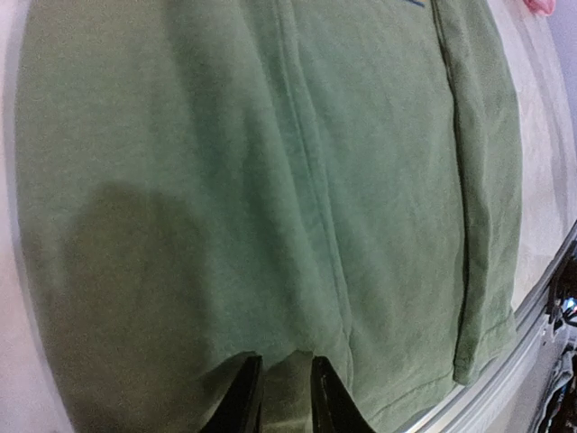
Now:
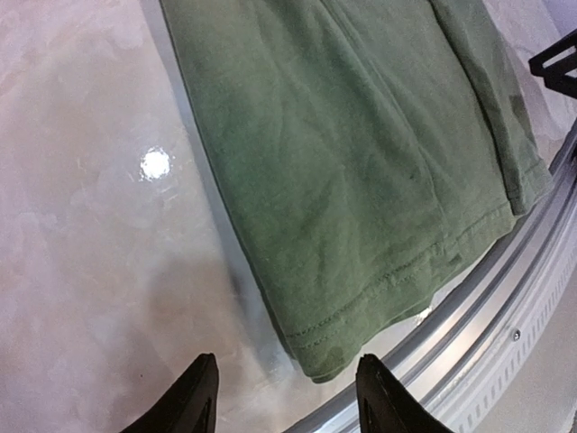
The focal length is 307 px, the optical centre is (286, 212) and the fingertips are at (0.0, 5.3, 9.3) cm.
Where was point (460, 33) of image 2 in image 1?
[477, 150]
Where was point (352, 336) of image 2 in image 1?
out of view
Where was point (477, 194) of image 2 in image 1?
[415, 369]
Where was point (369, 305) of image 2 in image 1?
out of view
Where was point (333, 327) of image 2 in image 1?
out of view
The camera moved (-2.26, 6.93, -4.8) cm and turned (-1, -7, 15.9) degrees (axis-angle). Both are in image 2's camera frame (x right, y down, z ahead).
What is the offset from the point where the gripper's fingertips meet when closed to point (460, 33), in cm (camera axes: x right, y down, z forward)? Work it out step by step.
Match in image 1: (477, 150)
Lens distortion: too large to triangulate
Depth by eye ≈ 17.9 cm
Right of the camera ≈ 13.1 cm
Down from the camera ≈ -13.4 cm
Offset = (right, down, depth) - fingertips = (13.1, -13.4, 17.9) - (0.0, 5.3, 9.3) = (13.1, -18.7, 8.6) cm
Between the fingers? no
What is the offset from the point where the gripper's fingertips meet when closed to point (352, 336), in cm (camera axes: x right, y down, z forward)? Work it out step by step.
Match in image 1: out of view, so can't triangulate
Depth by eye ≈ 12.1 cm
Right of the camera ≈ 2.8 cm
Down from the camera ≈ 5.3 cm
Offset = (right, down, depth) - fingertips = (2.8, 5.3, 12.1) - (0.0, 5.3, 9.3) = (2.8, 0.0, 2.8) cm
Between the fingers? no
